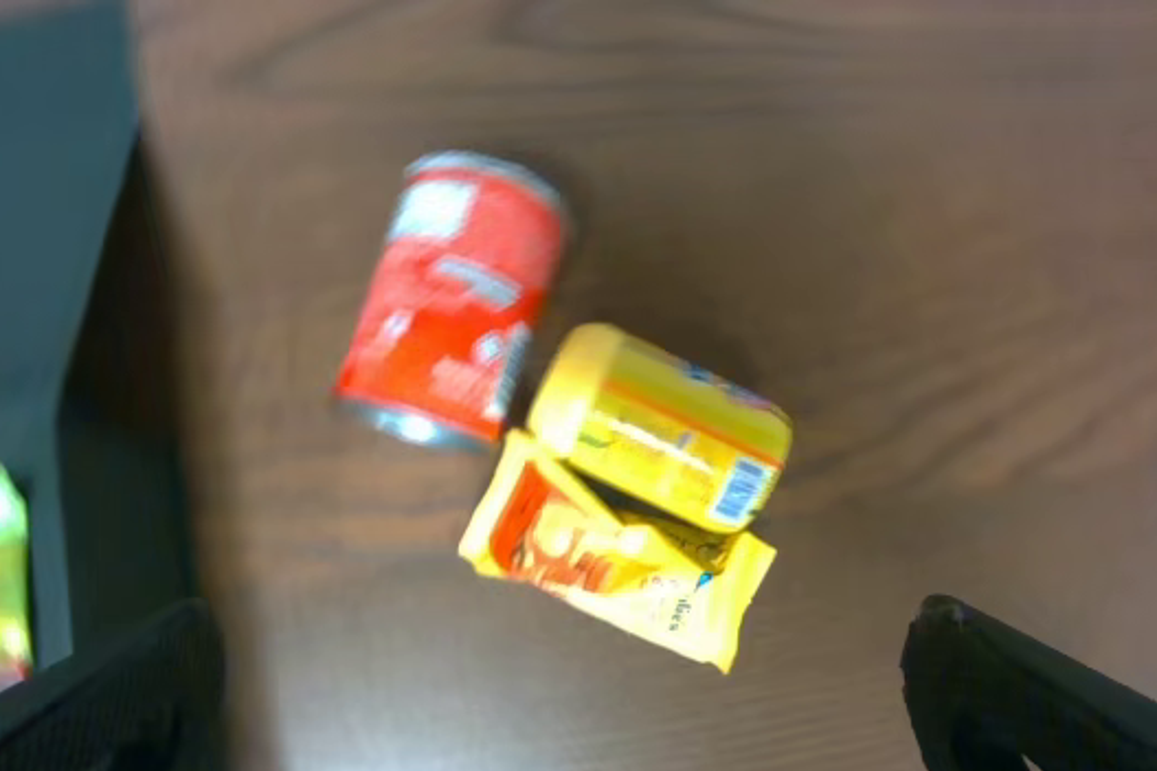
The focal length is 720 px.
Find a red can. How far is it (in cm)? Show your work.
Location: (479, 229)
Endpoints: (377, 274), (533, 326)
Size in the image = sqrt((533 - 377)**2 + (326 - 274)**2) = 164 px
True size ~ 6.3 cm
Distance from the camera = focal length * true size / size in the image = 720 * 6.3 / 164 = 27.7 cm
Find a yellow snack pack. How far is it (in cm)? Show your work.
Location: (659, 583)
Endpoints: (485, 495), (745, 608)
Size in the image = sqrt((745 - 485)**2 + (608 - 495)**2) = 283 px
True size ~ 10.9 cm
Distance from the camera = focal length * true size / size in the image = 720 * 10.9 / 283 = 27.7 cm
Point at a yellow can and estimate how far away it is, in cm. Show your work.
Location: (655, 427)
Endpoints: (548, 376), (774, 482)
Size in the image = sqrt((774 - 548)**2 + (482 - 376)**2) = 250 px
True size ~ 9.1 cm
Distance from the camera = focal length * true size / size in the image = 720 * 9.1 / 250 = 26.2 cm
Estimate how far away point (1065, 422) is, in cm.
31.9
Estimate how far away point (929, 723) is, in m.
0.089
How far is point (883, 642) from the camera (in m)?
0.298
